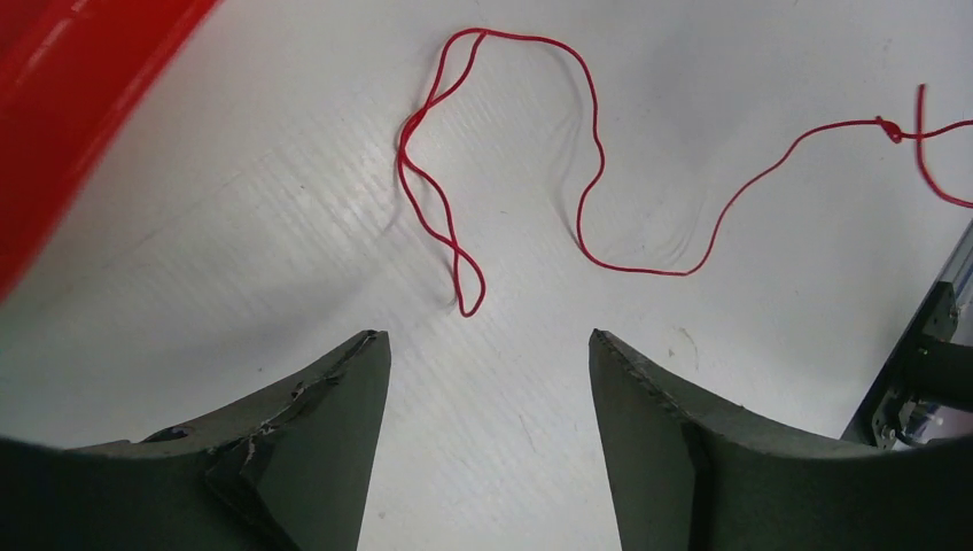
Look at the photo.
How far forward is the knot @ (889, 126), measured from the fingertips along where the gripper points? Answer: approximately 28.1 cm
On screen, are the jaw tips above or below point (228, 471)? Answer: above
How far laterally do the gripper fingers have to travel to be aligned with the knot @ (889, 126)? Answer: right 33.0 cm
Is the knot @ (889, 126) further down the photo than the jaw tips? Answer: no
